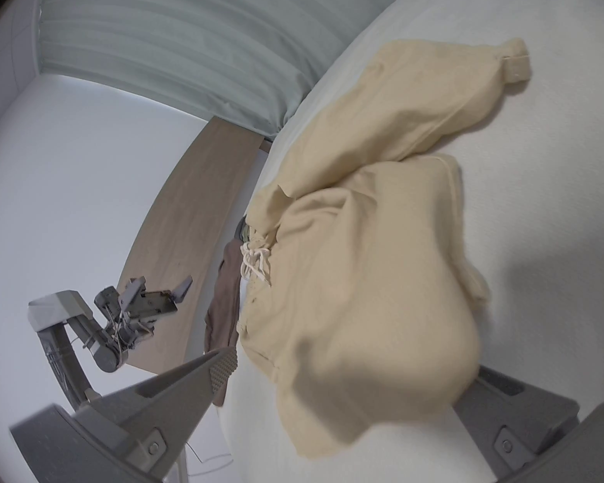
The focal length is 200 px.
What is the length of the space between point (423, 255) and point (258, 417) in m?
0.278

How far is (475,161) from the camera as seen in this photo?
0.082 m

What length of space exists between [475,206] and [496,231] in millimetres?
18

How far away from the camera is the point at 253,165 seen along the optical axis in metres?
1.227

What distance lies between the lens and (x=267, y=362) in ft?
0.665

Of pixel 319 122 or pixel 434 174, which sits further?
pixel 319 122

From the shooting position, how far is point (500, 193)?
0.216 ft

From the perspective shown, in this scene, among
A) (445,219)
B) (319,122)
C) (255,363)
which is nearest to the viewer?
(445,219)

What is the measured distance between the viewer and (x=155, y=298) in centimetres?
32.8

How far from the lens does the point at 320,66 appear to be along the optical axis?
85.0cm

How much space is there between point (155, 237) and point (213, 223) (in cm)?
30.0

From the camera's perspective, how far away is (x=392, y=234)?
0.095 m

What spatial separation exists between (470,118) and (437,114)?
0.020 meters

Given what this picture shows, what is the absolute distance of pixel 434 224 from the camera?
80 mm

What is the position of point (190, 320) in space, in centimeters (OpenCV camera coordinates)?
(-51.5, 34.9, 83.0)

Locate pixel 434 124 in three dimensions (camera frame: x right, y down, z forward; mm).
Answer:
(76, -71, 94)

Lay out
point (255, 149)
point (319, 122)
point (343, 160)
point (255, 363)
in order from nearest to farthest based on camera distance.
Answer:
point (343, 160), point (319, 122), point (255, 363), point (255, 149)

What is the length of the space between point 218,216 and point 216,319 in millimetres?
664

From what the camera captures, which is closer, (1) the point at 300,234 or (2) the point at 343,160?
(2) the point at 343,160

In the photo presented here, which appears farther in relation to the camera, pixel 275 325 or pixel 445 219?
pixel 275 325

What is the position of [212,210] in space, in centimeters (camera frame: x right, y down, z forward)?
(-47.8, -16.2, 103.4)

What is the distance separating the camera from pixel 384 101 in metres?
0.115

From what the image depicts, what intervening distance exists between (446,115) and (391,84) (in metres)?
0.060
